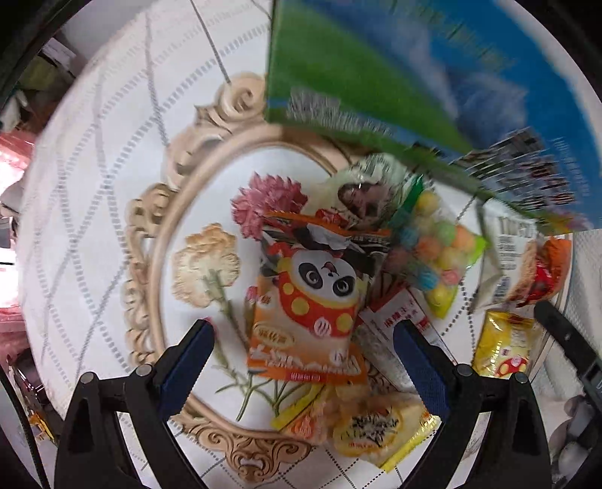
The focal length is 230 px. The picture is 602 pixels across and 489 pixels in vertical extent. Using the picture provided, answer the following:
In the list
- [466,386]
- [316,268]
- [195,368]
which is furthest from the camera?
[316,268]

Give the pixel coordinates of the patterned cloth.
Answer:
(94, 181)

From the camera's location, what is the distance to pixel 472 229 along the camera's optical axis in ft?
0.428

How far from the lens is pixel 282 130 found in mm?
126

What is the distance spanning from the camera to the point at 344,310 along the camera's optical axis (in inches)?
4.61

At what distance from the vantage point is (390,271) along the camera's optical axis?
0.411 feet

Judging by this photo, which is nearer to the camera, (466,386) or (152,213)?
(466,386)

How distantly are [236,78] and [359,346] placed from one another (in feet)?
0.632

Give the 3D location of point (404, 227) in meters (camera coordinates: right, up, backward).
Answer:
(0.058, 0.015, -0.123)

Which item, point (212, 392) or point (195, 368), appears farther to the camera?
point (212, 392)

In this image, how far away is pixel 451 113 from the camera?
62 millimetres

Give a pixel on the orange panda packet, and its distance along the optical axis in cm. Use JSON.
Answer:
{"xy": [312, 297], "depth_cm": 11.5}

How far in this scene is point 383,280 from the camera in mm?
126

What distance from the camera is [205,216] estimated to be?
123 millimetres

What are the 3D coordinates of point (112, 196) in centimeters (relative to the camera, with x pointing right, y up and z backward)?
(-12.9, 3.9, -11.6)

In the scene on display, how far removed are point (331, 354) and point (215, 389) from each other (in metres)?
0.076

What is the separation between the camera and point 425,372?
74mm

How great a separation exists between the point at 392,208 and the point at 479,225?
0.077 meters

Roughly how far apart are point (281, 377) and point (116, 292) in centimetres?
12.4
